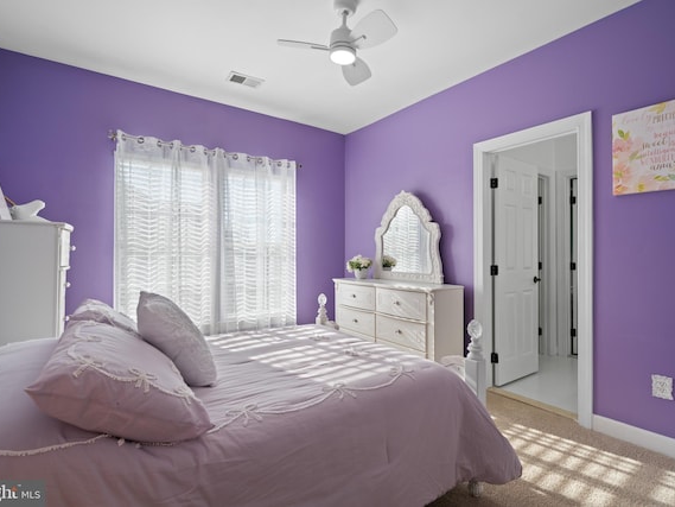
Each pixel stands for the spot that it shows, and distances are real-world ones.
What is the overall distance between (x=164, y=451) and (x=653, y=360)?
2776 millimetres

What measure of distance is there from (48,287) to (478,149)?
11.2ft

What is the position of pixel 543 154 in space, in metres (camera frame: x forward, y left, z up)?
(4.39, -2.39, 1.14)

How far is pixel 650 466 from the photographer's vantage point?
7.11ft

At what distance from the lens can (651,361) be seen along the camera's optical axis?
2.36 meters

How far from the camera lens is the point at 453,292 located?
3364 mm

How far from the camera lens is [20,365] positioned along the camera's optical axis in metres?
1.36

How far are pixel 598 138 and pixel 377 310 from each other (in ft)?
7.33

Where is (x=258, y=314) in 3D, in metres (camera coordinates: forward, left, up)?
(4.14, 0.86, -0.65)

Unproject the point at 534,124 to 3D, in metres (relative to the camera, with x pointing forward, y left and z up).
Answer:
(3.00, -1.56, 1.02)

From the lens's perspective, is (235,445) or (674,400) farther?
(674,400)

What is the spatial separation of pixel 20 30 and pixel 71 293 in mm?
1989

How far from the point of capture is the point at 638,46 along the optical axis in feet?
7.90

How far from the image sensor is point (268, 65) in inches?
128

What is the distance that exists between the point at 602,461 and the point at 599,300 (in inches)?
39.5

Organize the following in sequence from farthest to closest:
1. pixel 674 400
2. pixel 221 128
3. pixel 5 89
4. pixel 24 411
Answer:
pixel 221 128, pixel 5 89, pixel 674 400, pixel 24 411

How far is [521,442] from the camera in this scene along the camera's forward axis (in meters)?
2.48

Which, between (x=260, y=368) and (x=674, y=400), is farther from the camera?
(x=674, y=400)

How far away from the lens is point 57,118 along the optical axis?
318 cm

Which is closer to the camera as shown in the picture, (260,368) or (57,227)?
(260,368)

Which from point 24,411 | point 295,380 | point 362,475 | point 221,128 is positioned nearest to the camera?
point 24,411

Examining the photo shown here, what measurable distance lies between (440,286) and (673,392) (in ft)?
5.44

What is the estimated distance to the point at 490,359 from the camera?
346 centimetres
